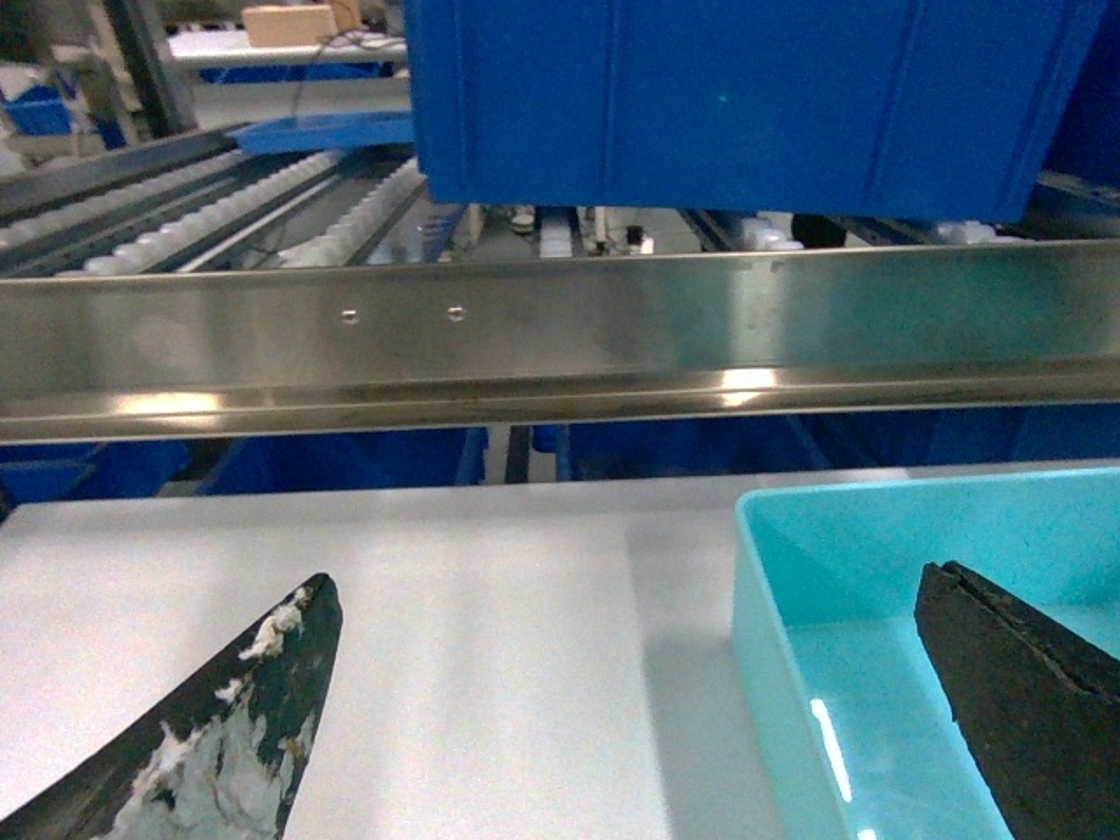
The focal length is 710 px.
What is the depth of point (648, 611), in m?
0.412
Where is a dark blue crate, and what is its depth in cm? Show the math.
Location: (916, 109)
Endpoints: (417, 110), (1063, 110)
Span in pixels = 1063 − 417 = 646 px
Real span ≈ 43.4 cm
Distance from the camera = focal length × real span / span in pixels = 710 × 43.4 / 646 = 47.7 cm
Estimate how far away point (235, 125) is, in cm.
105.4
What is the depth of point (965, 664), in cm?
9.3
